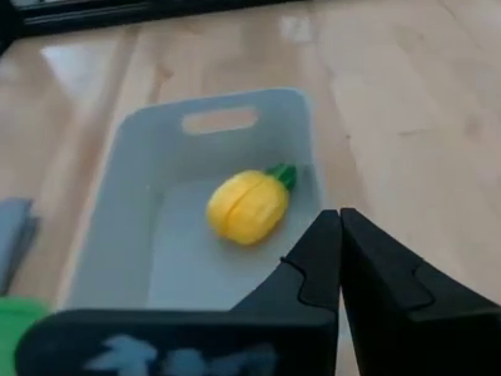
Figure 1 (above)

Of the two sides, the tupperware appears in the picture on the left.
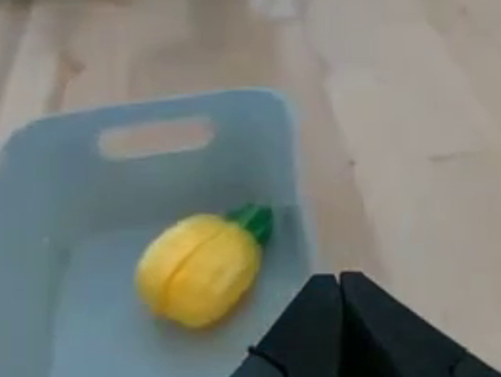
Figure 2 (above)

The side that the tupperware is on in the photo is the left.
